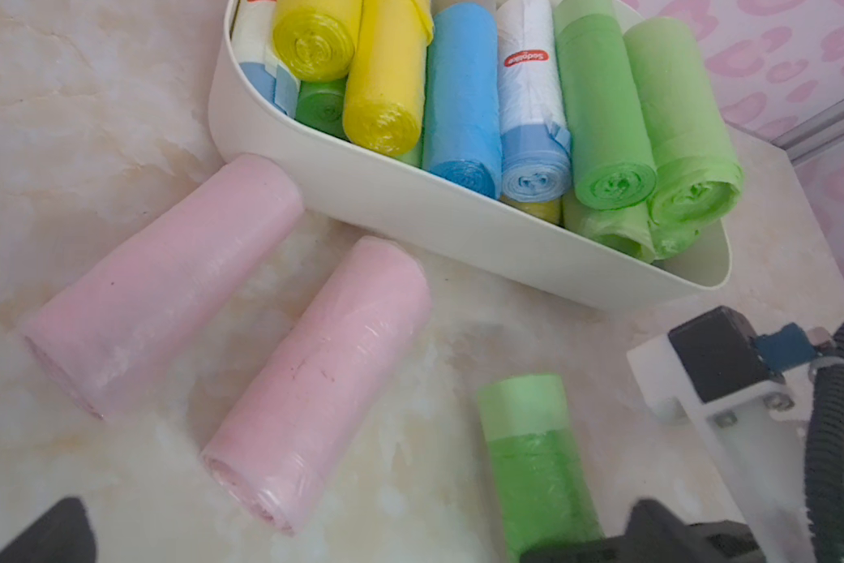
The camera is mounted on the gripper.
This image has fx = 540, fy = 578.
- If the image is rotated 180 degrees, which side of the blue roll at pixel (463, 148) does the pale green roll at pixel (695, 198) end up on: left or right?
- left
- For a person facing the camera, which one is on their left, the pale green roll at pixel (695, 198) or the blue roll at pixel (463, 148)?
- the pale green roll
